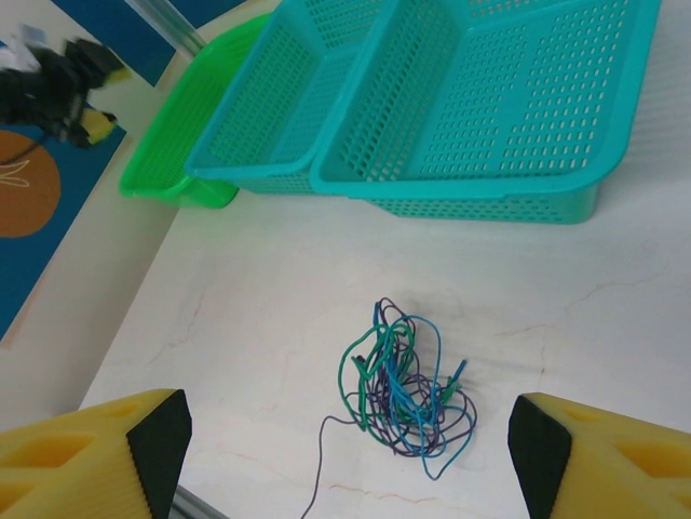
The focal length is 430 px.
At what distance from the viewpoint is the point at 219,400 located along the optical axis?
49.1 cm

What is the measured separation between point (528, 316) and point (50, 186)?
72.7 cm

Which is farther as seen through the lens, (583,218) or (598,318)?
(583,218)

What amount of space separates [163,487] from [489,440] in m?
0.28

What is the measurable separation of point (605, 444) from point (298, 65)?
0.72 m

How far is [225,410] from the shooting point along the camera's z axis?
0.48 meters

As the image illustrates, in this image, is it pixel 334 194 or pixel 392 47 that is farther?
pixel 392 47

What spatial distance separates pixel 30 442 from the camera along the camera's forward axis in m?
0.07

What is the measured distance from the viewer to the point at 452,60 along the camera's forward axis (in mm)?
523

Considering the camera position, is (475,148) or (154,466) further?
(475,148)

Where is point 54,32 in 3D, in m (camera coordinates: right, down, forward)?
(-0.466, -0.365, 0.678)

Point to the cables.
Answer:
(405, 387)

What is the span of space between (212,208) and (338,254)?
30.0 centimetres

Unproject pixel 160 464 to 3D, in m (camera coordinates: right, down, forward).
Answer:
(-0.036, 0.040, 0.082)

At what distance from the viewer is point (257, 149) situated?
0.65 metres

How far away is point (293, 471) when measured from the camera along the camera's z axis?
390 millimetres

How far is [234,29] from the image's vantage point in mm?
779

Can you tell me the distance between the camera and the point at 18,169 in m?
0.65
